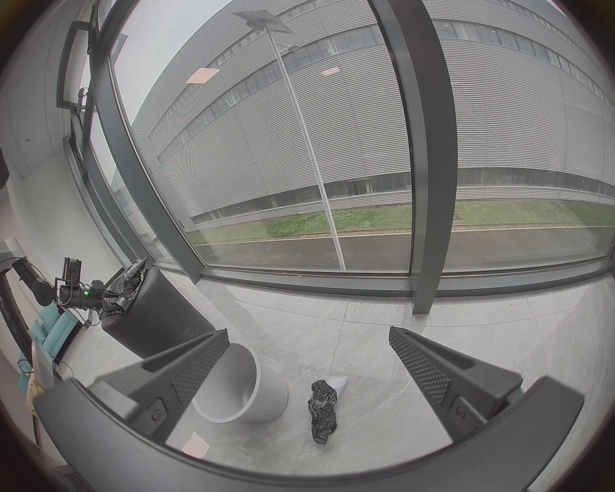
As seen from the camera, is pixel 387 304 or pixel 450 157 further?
pixel 387 304

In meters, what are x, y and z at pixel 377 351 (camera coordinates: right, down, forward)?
(0.240, 0.358, 0.504)

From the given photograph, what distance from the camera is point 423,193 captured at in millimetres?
359

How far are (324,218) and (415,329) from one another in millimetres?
525

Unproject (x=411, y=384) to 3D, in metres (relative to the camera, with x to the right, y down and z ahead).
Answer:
(0.314, 0.417, 0.380)

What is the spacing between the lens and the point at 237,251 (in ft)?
3.154

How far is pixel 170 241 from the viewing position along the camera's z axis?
1010mm

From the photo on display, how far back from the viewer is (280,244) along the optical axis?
0.794 m

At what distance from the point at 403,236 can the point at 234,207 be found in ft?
2.377

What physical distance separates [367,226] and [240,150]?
543 mm

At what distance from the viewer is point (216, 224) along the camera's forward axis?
873mm

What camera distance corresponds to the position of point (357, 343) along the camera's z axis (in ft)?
1.815

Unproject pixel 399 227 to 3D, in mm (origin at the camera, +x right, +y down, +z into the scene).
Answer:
(315, -64, 547)

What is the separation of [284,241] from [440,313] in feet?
2.321

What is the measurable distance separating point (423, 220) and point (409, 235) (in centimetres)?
17.2

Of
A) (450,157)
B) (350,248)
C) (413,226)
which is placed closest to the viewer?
(450,157)

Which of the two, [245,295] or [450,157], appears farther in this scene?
[245,295]

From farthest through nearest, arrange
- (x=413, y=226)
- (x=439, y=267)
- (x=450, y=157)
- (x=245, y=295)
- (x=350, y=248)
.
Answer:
1. (x=245, y=295)
2. (x=350, y=248)
3. (x=413, y=226)
4. (x=439, y=267)
5. (x=450, y=157)

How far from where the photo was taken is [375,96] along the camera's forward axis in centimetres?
34.2

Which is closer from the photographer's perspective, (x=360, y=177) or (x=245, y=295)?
(x=360, y=177)

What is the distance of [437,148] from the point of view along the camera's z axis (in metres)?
0.257

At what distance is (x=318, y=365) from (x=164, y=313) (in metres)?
0.571

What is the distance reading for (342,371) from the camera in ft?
1.602
